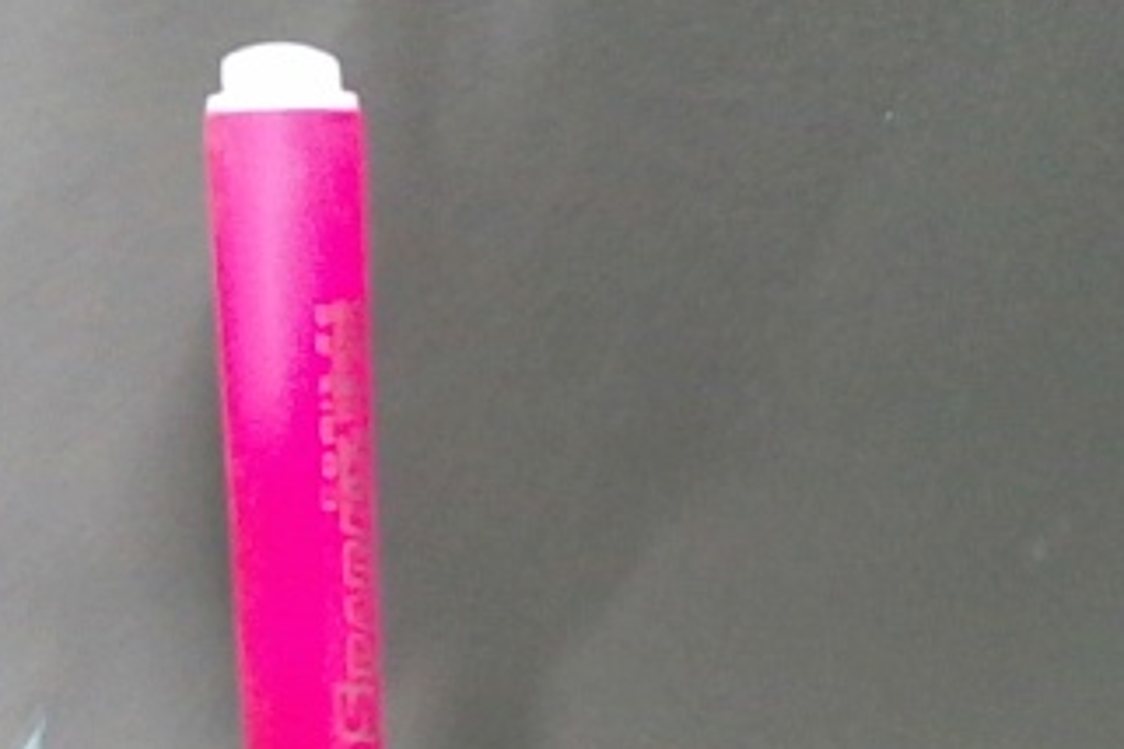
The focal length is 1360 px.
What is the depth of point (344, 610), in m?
0.139
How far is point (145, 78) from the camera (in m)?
0.184
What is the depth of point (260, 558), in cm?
13.8
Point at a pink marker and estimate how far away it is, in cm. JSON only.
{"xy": [285, 152], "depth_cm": 12.5}
